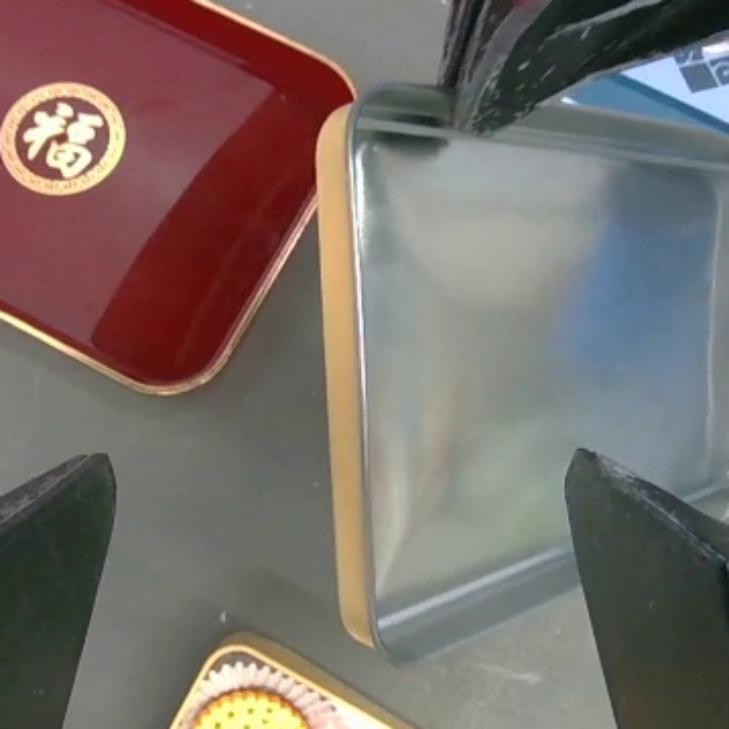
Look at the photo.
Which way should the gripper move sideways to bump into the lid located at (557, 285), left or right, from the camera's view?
right
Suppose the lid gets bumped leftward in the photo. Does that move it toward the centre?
yes
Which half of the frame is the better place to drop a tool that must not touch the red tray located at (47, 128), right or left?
right
